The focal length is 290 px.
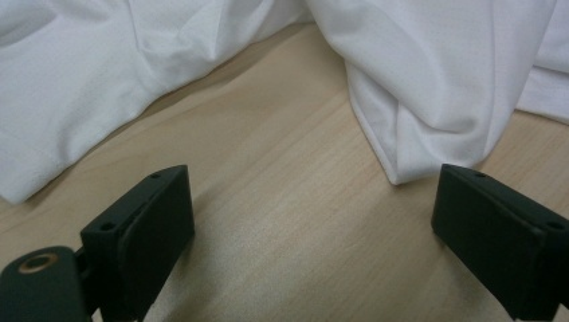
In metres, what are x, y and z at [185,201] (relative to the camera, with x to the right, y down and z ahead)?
(-0.028, 0.012, 0.083)

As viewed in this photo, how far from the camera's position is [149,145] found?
119mm

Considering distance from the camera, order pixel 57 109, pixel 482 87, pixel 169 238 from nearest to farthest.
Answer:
pixel 169 238 < pixel 482 87 < pixel 57 109

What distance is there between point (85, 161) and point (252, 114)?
0.069 metres

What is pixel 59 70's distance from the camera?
133mm

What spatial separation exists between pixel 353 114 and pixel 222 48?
2.66 inches

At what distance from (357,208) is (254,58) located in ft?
0.286

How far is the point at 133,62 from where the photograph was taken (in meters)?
0.128

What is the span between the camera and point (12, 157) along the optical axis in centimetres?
11.0

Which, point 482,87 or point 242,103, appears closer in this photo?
point 482,87

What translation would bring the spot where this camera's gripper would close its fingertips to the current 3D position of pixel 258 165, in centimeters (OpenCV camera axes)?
(-2.0, -0.6, 0.1)

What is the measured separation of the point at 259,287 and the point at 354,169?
5.5cm

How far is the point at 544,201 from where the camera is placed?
0.107m

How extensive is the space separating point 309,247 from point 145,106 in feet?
0.296

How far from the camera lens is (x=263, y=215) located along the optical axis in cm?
10.5

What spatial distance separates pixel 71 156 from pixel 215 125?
57 millimetres

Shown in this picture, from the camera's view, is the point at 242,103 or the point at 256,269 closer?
the point at 256,269

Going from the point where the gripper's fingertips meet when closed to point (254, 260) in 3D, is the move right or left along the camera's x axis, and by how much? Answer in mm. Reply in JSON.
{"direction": "left", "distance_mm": 20}

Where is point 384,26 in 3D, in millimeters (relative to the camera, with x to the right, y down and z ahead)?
(35, -48, 103)

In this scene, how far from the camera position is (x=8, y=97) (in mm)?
126

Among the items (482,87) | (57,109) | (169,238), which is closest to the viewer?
(169,238)

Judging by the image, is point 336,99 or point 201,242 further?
point 336,99

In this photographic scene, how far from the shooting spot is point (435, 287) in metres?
0.093

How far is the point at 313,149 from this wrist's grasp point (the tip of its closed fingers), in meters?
0.013

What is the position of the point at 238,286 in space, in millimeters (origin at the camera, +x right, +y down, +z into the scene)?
(-15, 40, 94)

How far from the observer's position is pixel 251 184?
0.363 feet

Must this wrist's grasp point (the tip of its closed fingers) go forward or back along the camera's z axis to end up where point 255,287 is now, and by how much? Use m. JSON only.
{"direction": "back", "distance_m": 0.020}
